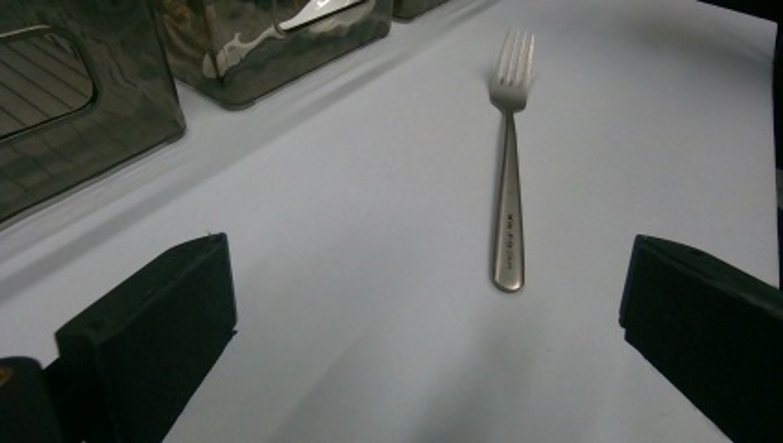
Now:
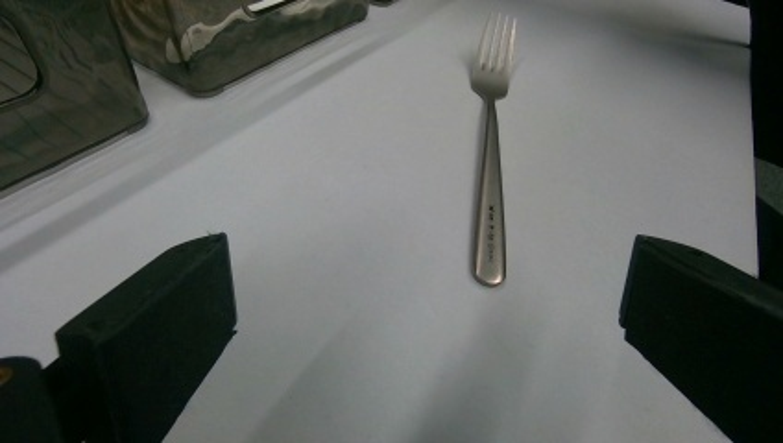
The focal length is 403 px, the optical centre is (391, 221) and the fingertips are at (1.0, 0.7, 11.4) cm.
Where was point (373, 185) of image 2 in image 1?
[396, 194]
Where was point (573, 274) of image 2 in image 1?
[590, 281]
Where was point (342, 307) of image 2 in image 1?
[366, 309]
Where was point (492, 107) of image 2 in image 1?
[511, 119]
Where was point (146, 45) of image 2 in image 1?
[185, 61]
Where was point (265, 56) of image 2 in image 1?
[293, 71]
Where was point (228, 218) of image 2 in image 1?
[257, 224]
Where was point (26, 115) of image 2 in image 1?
[79, 127]
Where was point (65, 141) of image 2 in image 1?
[112, 150]
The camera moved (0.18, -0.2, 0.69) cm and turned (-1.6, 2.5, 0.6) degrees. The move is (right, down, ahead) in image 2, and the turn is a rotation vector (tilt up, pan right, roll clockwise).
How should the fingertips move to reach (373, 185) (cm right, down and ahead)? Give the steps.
Same point in image 1: (396, 194)
Lens distortion: small
Corrected for the turn = (396, 194) rotated by (1.6, -2.5, -0.6) degrees = (378, 183)
Parallax in x = 378 − 373 = 5 px, too small to triangulate
Depth ≈ 17.9 cm
Right of the camera = (x − centre x) × depth ÷ focal length = (373 − 391) × 17.9 ÷ 403 = -0.8 cm
Down from the camera = (y − centre y) × depth ÷ focal length = (185 − 221) × 17.9 ÷ 403 = -1.6 cm
From the fingertips = (right, down, depth) − fingertips = (-0.8, -1.6, 17.9) − (1.0, 0.7, 11.4) = (-1.8, -2.3, 6.5) cm
Between the fingers? no
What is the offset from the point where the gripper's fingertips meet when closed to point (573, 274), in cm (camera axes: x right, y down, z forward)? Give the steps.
Same point in image 1: (590, 281)
Lens distortion: small
Corrected for the turn = (590, 281) rotated by (1.6, -2.5, -0.6) degrees = (568, 267)
Parallax in y = 267 − 274 = -7 px, too small to triangulate
Depth ≈ 16.2 cm
Right of the camera = (x − centre x) × depth ÷ focal length = (573 − 391) × 16.2 ÷ 403 = 7.3 cm
Down from the camera = (y − centre y) × depth ÷ focal length = (274 − 221) × 16.2 ÷ 403 = 2.1 cm
From the fingertips = (right, down, depth) − fingertips = (7.3, 2.1, 16.2) − (1.0, 0.7, 11.4) = (6.3, 1.4, 4.8) cm
Between the fingers? no
